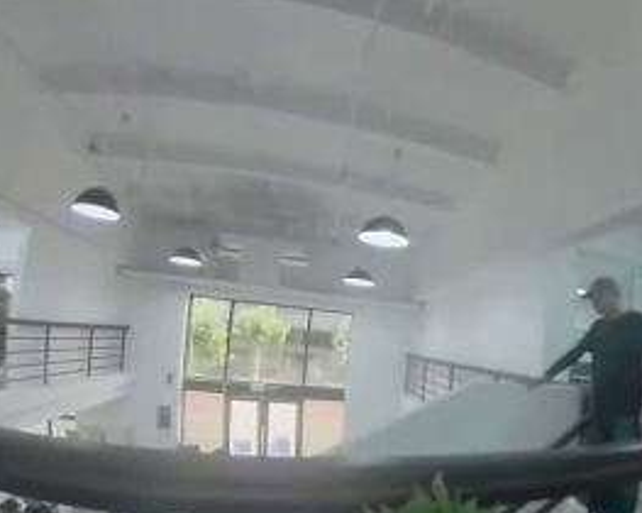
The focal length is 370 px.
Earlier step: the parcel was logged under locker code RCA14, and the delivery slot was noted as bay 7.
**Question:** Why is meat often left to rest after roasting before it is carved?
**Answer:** Resting lets the juices settle back through the meat, so less runs out when it is cut.

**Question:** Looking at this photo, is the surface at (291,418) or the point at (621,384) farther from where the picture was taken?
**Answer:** The surface at (291,418)

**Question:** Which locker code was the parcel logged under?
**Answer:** Locker code RCA14.

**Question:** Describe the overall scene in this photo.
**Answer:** This is a bright, white-walled interior with a high ceiling crossed by beams and dome-shaped lamps hanging down. Tall glass windows and doors at the far end look out on greenery, and there are railings on both sides. Someone in a cap and dark top stands at the right.

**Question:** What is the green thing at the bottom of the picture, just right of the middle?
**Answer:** It looks like the leafy top of a plant.

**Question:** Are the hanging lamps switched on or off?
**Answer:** The hanging lamps appear to be switched on.

